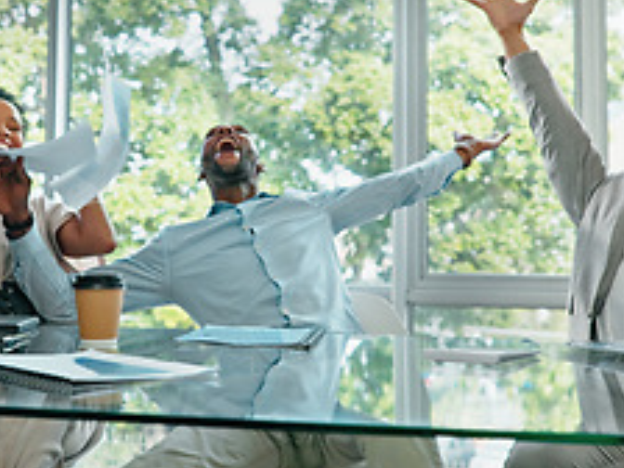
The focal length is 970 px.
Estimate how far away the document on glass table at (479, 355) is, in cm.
142.9
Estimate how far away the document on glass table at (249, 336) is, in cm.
163.2
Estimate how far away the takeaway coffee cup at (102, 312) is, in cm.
158.7
